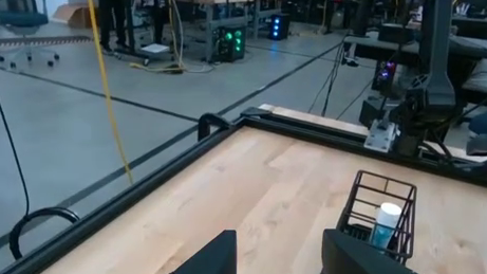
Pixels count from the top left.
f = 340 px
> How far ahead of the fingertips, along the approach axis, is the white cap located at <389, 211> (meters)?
About 0.268 m along the axis.
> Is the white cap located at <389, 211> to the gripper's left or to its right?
That's right.
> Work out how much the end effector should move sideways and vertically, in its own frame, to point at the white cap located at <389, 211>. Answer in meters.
Shift 0.158 m right and 0.115 m down.
